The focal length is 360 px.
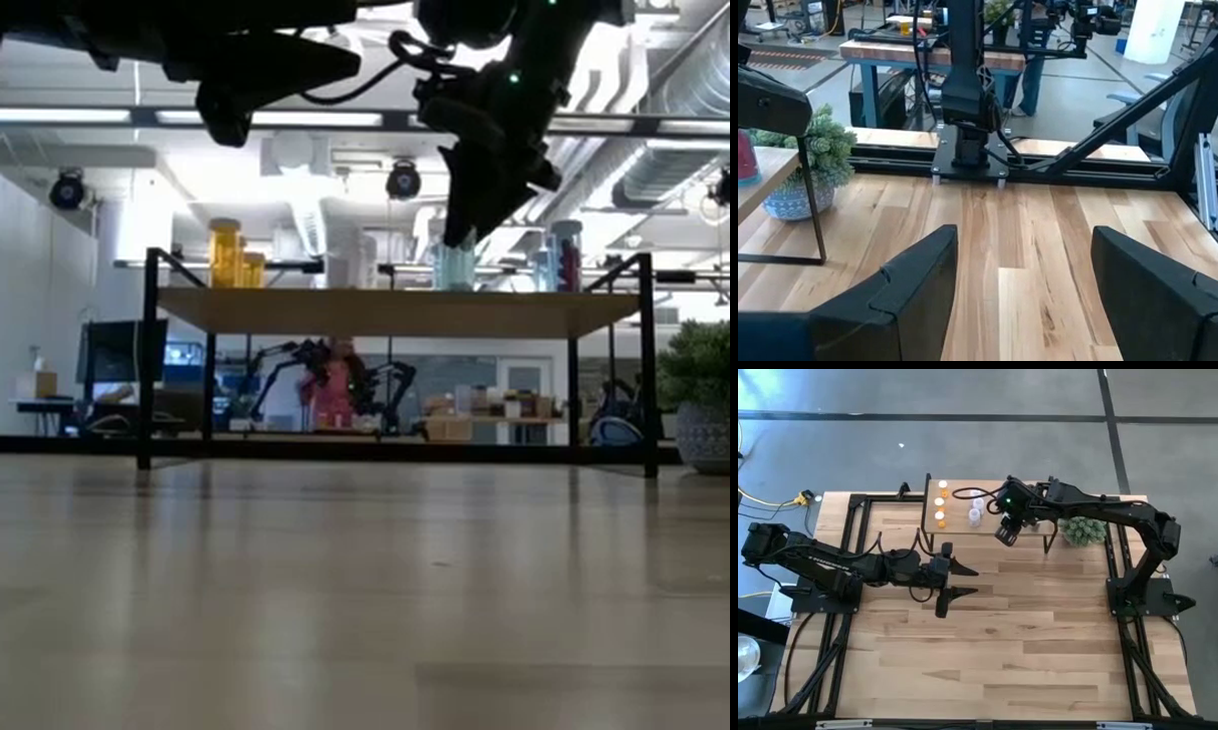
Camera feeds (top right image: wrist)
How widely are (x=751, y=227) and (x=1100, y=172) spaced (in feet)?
1.75

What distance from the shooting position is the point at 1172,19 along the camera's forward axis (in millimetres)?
4060

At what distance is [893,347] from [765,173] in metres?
0.31

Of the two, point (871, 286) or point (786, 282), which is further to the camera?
point (786, 282)

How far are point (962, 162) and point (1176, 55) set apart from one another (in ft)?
16.13

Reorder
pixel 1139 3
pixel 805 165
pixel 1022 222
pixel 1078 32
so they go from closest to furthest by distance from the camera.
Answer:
pixel 805 165 < pixel 1022 222 < pixel 1078 32 < pixel 1139 3

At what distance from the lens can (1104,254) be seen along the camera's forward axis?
9.4 cm

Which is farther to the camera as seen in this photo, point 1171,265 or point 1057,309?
point 1057,309

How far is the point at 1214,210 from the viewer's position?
20.68 inches

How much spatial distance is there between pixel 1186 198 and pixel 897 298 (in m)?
0.65

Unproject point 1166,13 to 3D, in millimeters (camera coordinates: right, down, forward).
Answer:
(2175, -1932, 3993)

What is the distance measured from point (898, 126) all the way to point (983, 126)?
1836 millimetres

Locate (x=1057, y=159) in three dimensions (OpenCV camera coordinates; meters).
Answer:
(0.135, -0.036, 0.601)

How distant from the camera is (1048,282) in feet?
1.37

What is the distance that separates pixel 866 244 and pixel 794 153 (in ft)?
0.53

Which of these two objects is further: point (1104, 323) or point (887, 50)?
point (887, 50)

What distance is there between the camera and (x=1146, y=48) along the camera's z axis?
421.4 centimetres

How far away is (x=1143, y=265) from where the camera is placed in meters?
0.08

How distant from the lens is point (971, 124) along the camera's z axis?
22.43 inches

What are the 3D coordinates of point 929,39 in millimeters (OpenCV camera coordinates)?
(-213, -620, 1595)

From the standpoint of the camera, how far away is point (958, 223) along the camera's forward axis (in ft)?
1.66

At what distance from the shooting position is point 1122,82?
3.86 meters

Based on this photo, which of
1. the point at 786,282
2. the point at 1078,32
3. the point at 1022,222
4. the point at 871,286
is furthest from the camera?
the point at 1078,32
